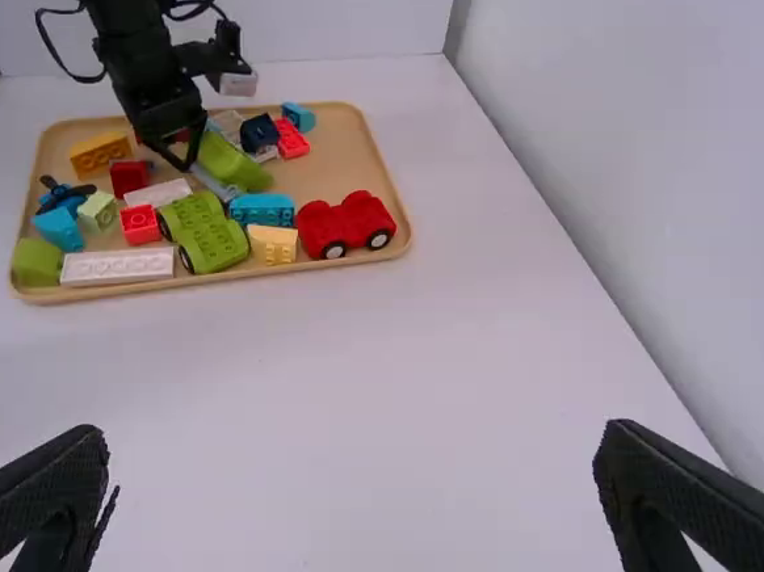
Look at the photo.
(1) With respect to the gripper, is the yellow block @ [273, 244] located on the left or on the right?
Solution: left
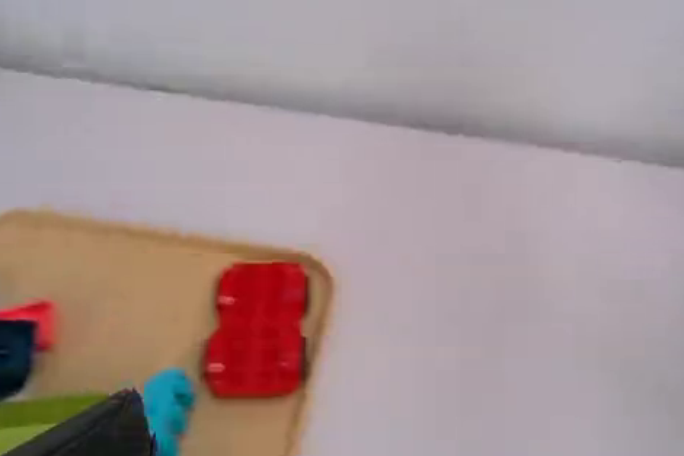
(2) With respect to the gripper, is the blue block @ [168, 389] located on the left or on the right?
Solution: left
